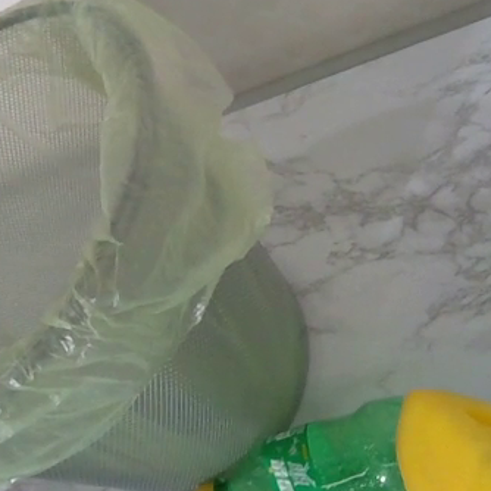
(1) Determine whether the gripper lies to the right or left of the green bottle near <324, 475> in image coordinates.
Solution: left
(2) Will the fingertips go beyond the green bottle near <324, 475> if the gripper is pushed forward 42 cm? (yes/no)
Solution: yes
